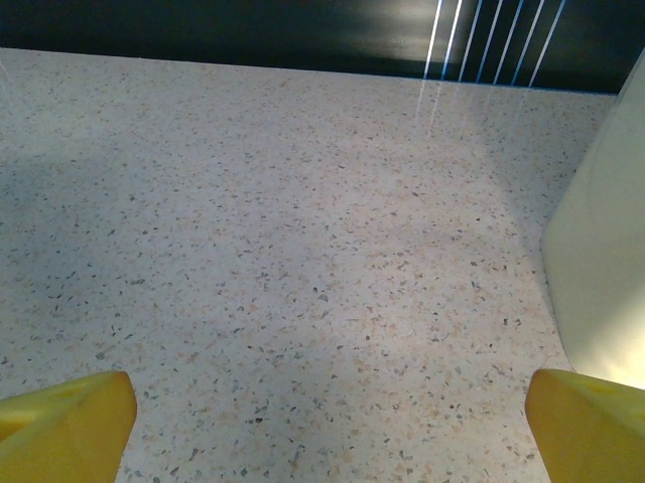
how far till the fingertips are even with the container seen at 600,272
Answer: Approx. 0.081 m.
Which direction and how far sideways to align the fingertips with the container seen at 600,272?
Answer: My estimate is 0.119 m to the right.
